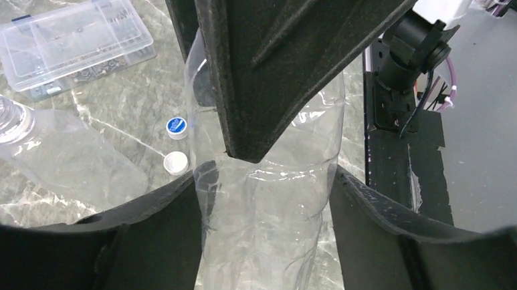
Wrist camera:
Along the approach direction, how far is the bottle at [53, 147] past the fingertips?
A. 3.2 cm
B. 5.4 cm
B
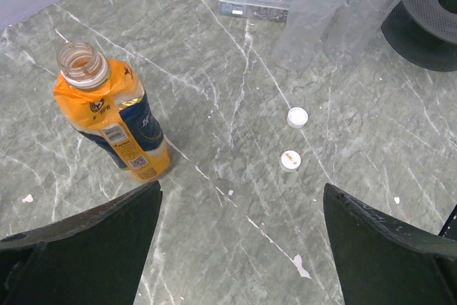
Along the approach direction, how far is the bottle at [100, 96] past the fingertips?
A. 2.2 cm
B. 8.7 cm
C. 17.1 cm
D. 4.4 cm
B
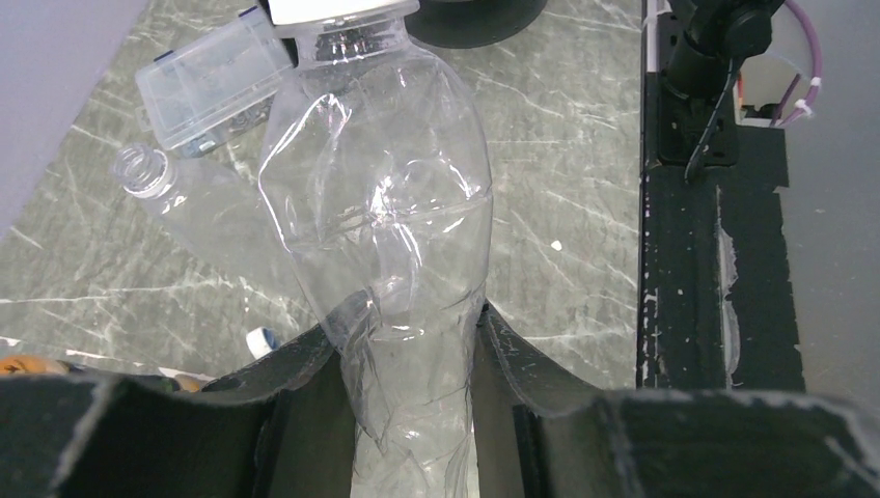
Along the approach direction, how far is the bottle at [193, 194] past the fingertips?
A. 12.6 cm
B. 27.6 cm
A
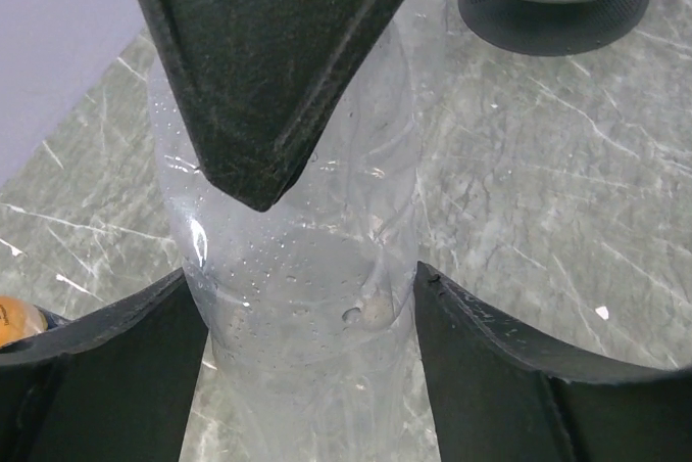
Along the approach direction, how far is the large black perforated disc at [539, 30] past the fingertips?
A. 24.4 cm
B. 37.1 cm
B
